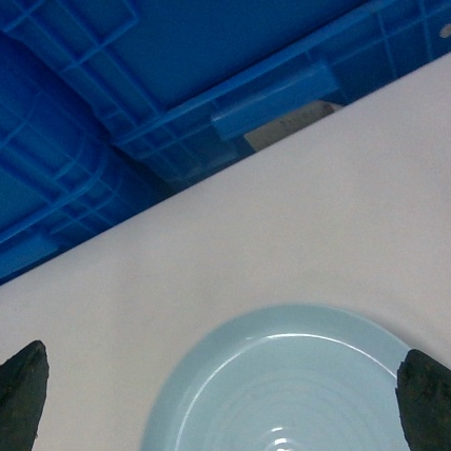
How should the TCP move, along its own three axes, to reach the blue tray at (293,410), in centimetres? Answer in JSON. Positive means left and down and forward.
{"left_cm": -5.3, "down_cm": 12.4, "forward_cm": 9.0}
